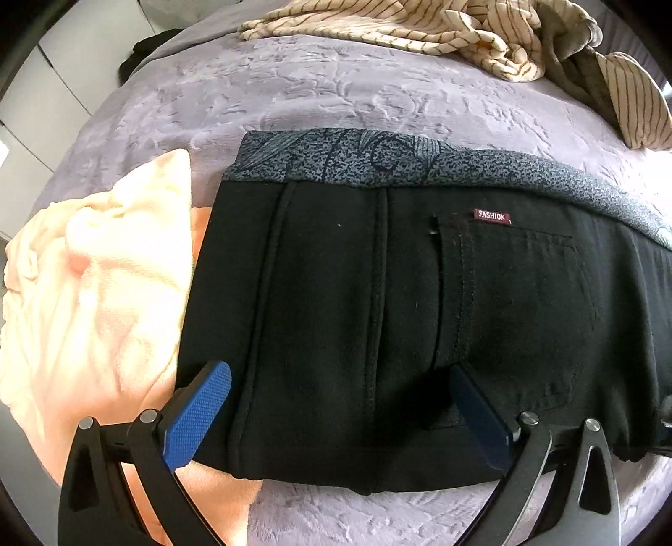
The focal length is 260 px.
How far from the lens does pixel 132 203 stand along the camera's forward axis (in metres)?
0.139

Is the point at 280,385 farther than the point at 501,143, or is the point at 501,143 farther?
the point at 501,143

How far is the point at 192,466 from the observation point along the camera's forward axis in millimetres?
89

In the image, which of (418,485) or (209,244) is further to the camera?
(209,244)

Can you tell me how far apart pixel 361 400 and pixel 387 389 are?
12mm

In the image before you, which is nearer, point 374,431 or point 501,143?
point 374,431

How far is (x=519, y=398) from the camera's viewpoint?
0.091 meters

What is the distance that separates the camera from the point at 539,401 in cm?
8.8

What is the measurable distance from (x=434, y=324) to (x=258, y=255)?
0.086 meters

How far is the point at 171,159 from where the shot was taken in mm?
159

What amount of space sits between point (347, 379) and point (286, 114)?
18.9 cm

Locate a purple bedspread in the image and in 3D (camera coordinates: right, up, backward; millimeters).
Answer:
(336, 92), at (-1, 158, -169)

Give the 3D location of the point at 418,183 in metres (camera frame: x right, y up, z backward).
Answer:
(0.043, 0.055, -0.126)

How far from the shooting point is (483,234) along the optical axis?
4.55 inches

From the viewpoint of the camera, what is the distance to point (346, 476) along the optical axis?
88 millimetres

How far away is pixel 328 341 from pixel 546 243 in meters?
0.134

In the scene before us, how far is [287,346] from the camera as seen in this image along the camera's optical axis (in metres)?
0.106

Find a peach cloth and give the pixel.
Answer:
(92, 294)

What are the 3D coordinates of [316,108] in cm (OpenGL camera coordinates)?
(-1.6, 13.5, -16.4)
